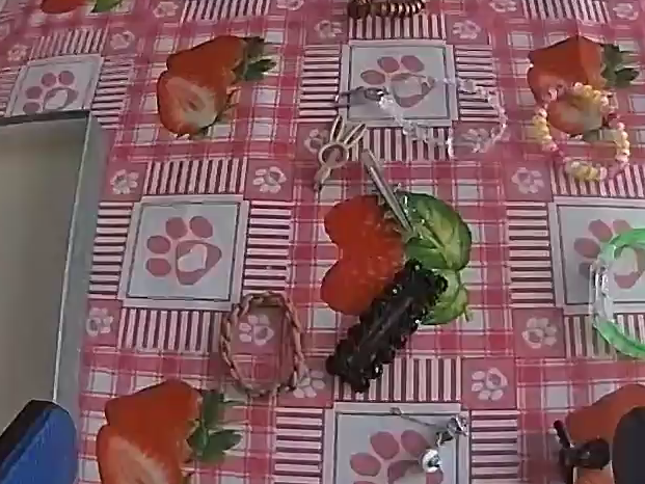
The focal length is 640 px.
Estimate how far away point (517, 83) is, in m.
0.409
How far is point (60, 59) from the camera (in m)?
0.450
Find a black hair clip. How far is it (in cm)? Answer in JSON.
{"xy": [412, 293], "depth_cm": 34.9}
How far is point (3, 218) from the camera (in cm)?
38.5
